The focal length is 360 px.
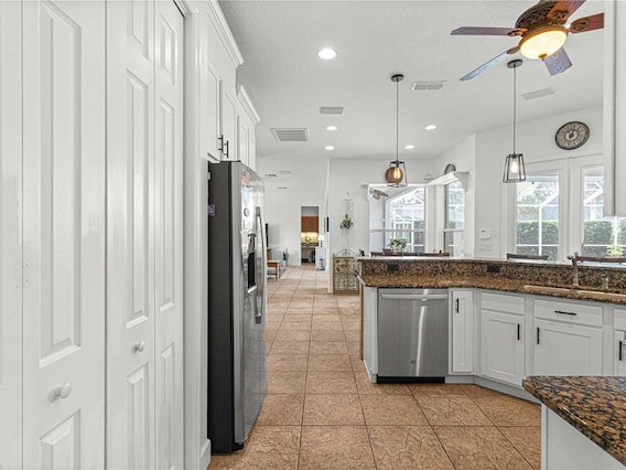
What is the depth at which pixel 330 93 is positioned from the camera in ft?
13.3

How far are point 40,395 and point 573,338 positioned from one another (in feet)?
9.90

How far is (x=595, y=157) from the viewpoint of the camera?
4551 mm

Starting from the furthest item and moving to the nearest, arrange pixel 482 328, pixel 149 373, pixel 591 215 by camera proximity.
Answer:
pixel 591 215 > pixel 482 328 > pixel 149 373

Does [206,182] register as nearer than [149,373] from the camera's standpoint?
No

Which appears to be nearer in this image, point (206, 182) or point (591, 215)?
point (206, 182)

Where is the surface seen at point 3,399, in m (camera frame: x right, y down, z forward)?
(-0.66, 0.35, 0.78)

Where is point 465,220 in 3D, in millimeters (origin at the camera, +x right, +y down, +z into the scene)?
(2633, -257, 6170)

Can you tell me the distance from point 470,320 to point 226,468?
2.23 m

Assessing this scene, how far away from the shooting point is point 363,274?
3.80 meters

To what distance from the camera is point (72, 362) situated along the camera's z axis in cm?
101

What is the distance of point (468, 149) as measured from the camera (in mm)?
5960

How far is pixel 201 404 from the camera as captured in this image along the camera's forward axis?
2011 mm

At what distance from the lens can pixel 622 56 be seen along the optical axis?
25.8 inches

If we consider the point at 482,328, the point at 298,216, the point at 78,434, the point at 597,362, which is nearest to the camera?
the point at 78,434

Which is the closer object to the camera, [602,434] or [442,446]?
[602,434]

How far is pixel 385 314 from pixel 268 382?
1.20m

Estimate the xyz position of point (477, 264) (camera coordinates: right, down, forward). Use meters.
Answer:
(1.69, 0.30, 3.67)

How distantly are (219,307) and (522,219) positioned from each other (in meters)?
4.87

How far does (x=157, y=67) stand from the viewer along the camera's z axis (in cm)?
154

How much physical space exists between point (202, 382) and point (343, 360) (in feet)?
6.69

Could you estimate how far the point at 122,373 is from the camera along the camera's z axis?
4.20 ft

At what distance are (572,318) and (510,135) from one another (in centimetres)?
368
